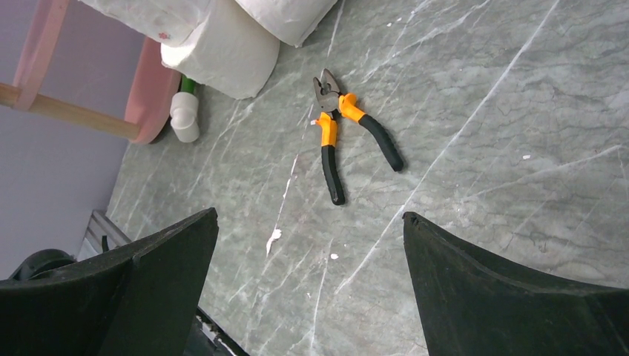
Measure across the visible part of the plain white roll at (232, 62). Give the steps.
Actual span ≈ 10.1 cm
Edge pixels: (196, 29), (261, 88)
Apparent span = √((261 - 196)² + (88 - 29)²) = 88 px
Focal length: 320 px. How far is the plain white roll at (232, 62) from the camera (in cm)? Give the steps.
Depth = focal length × actual span / apparent span = 320 × 10.1 / 88 = 36.7 cm
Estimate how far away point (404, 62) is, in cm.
29.1
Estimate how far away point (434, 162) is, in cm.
25.5
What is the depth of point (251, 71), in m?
0.39
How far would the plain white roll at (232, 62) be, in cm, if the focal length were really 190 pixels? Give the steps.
Depth = focal length × actual span / apparent span = 190 × 10.1 / 88 = 21.8 cm
